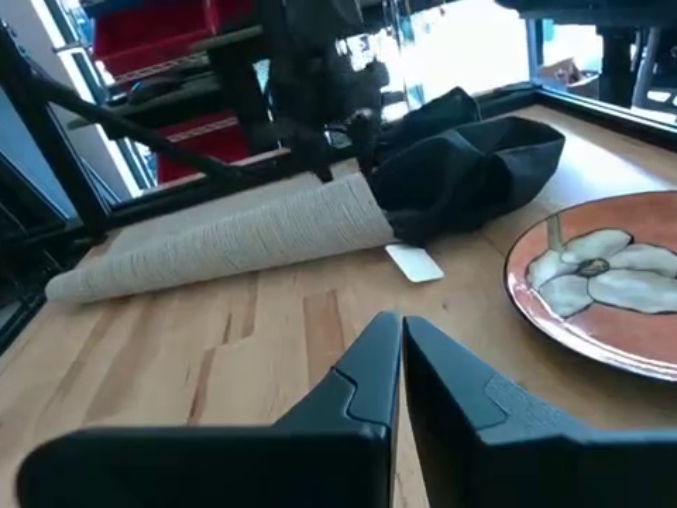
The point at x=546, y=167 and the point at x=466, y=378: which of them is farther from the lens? point at x=546, y=167
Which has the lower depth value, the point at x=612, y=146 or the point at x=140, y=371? point at x=140, y=371
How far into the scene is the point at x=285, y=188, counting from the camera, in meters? 0.681
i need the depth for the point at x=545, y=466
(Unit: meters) 0.041
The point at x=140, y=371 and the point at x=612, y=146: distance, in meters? 0.533
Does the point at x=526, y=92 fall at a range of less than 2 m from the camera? yes
